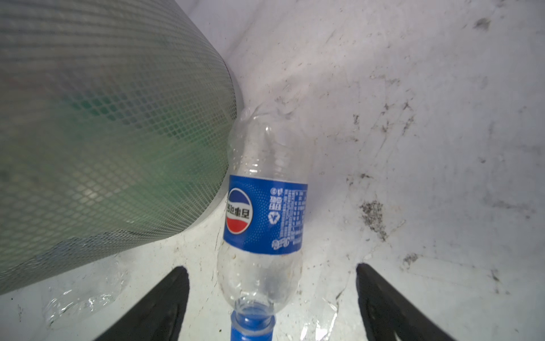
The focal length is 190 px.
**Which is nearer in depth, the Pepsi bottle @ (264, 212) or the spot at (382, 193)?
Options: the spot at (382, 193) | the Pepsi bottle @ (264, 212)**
the Pepsi bottle @ (264, 212)

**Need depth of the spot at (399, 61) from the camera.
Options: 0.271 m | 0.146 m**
0.146 m

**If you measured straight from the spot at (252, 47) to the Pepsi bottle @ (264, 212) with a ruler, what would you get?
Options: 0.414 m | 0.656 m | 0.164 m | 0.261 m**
0.164 m

